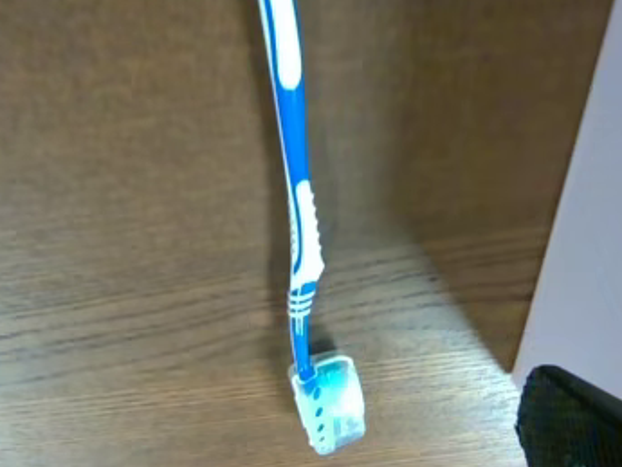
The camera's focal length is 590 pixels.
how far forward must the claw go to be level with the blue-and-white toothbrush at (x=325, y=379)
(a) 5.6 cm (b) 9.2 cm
(b) 9.2 cm
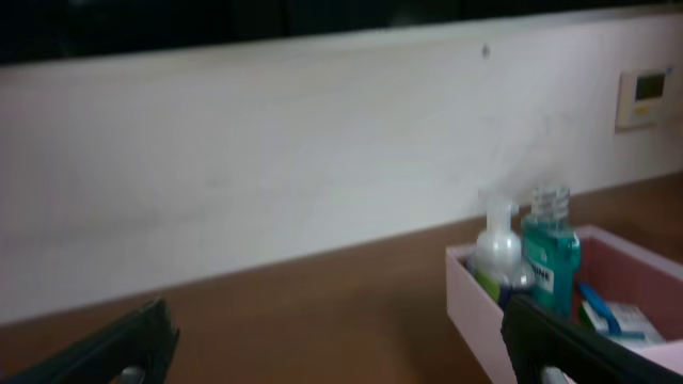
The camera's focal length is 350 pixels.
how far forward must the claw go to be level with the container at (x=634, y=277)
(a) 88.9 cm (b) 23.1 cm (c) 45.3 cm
(b) 23.1 cm
